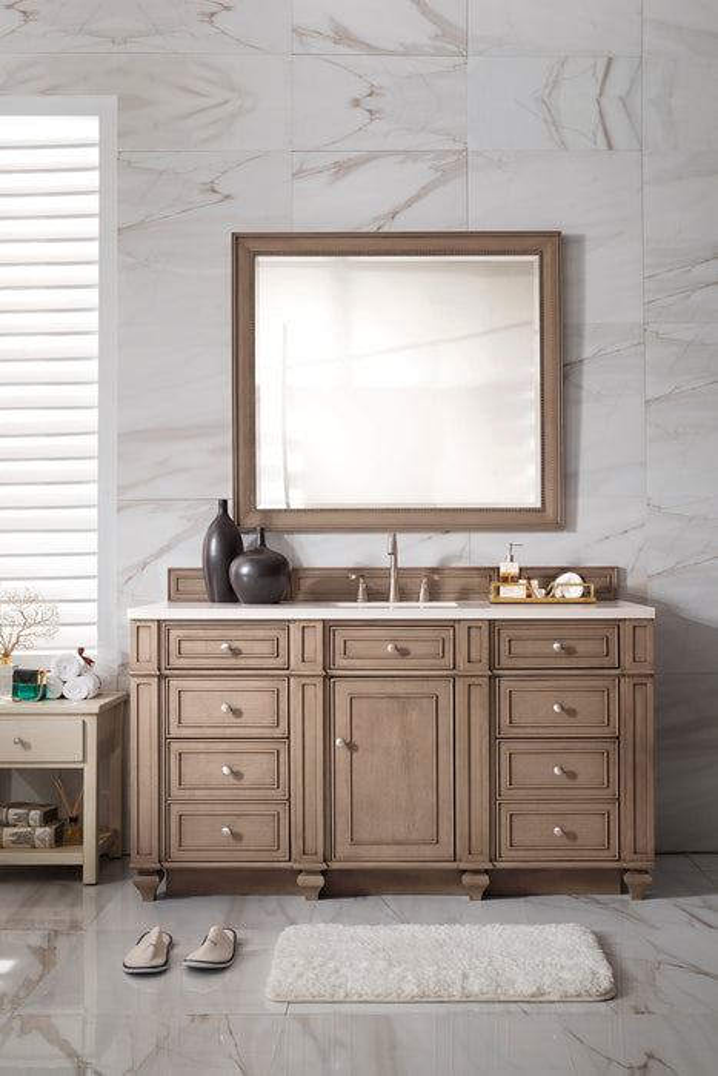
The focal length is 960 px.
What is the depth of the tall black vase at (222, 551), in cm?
314.8
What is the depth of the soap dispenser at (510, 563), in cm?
314.6
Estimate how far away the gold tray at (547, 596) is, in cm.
305.3
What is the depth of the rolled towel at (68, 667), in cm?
310.9
